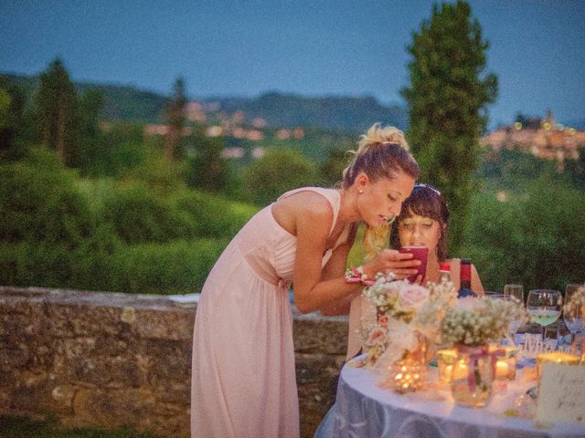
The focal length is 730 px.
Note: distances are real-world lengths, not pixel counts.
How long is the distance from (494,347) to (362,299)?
3.33 ft

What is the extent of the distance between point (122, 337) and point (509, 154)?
3447 mm

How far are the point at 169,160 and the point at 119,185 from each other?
2.01 ft

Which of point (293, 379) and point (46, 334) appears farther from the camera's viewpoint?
point (46, 334)

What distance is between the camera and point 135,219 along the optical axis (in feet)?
22.4

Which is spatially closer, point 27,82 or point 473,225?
point 473,225

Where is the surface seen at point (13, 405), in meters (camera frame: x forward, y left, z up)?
(5.04, 1.94, -1.30)

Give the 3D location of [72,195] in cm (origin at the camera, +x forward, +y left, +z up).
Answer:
(664, 201, 21)

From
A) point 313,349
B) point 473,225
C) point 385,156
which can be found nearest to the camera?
point 385,156

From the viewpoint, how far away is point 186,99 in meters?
7.62

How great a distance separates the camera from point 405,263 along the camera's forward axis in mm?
2656

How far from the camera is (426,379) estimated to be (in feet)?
8.38

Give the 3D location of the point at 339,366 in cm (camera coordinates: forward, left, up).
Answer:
(463, -30, -94)

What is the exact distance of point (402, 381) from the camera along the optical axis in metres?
2.46

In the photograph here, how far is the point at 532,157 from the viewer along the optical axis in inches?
238

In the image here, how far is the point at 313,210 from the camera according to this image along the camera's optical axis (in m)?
2.87

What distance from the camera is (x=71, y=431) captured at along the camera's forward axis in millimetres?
4953

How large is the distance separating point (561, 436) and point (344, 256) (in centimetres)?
136

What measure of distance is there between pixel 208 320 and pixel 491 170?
142 inches

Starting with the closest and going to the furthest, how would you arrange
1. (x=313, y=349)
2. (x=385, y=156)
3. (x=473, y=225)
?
(x=385, y=156) → (x=313, y=349) → (x=473, y=225)

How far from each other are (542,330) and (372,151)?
3.81ft

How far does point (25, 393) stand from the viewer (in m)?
5.02

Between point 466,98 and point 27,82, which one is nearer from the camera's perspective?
point 466,98
